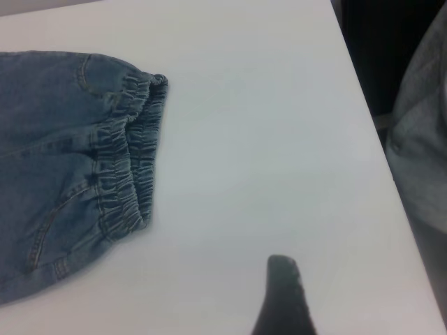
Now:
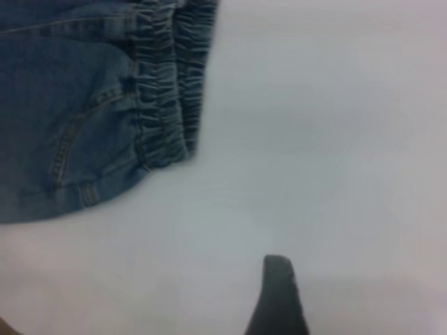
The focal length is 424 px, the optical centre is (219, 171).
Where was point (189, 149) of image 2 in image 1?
[145, 219]
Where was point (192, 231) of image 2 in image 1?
[152, 286]
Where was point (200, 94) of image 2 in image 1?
[151, 178]
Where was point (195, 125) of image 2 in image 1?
[149, 201]
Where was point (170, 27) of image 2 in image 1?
[123, 134]
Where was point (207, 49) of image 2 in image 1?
[155, 147]
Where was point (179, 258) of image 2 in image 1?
[143, 312]
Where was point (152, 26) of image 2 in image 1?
[110, 135]
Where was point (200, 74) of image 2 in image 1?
[151, 164]
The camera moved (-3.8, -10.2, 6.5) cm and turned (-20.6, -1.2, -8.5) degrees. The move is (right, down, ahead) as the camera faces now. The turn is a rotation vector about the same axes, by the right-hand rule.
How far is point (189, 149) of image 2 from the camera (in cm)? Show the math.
Match in image 1: (145, 219)
Lens distortion: small
Corrected for the turn = (145, 219) rotated by (20.6, 1.2, 8.5) degrees = (157, 54)
Shift in y = 54 − 149 = -95 px
Pixels from centre = 54 − 171 = -117 px
Depth = (focal length × move down − pixels from centre × move ahead) / shift = (424 × (-10.2) − (-117) × 6.5) / (-95) = (-4324.8 − (-760.5)) / (-95) = -3564.3 / (-95) = 37.5 cm
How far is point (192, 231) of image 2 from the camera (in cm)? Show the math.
Match in image 1: (152, 286)
Lens distortion: small
Corrected for the turn = (152, 286) rotated by (20.6, 1.2, 8.5) degrees = (158, 121)
Shift in y = 121 − 231 = -110 px
Pixels from centre = 121 − 171 = -50 px
Depth = (focal length × move down − pixels from centre × move ahead) / shift = (424 × (-10.2) − (-50) × 6.5) / (-110) = (-4324.8 − (-325)) / (-110) = -3999.8 / (-110) = 36.4 cm
